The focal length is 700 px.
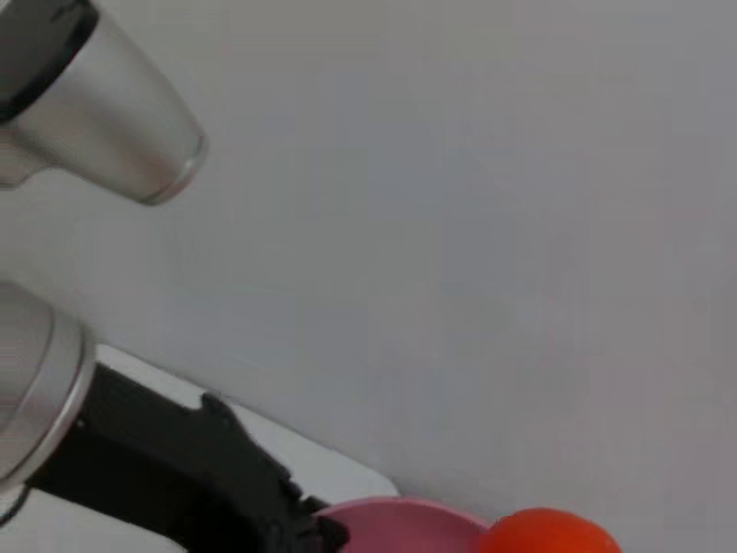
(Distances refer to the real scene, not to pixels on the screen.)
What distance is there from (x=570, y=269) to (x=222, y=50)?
0.920 ft

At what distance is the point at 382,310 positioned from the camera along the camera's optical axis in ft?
1.643

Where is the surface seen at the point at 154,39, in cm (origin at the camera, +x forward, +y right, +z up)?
(52.2, -16.4, 17.7)

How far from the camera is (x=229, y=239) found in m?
0.562

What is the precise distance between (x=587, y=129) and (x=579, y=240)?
6.2 cm

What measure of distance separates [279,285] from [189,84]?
0.541 feet

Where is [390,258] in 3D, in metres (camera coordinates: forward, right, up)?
(0.478, 0.010, 0.013)

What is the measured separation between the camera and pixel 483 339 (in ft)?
1.489

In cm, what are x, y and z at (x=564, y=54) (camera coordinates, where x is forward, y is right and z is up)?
(35.9, 9.6, 11.4)

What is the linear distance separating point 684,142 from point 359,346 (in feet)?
0.900

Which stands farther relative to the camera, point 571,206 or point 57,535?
point 57,535

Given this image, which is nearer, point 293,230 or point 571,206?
point 571,206

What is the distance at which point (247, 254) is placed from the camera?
1.832 feet

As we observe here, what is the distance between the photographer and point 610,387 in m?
0.416

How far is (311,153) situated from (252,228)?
93 millimetres

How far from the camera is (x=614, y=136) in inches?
14.16

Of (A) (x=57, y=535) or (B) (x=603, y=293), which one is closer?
(B) (x=603, y=293)

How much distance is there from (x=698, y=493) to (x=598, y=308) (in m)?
0.126

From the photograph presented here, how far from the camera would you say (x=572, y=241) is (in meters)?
0.394

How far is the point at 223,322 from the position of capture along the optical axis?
23.98 inches

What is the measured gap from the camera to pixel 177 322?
2.116ft
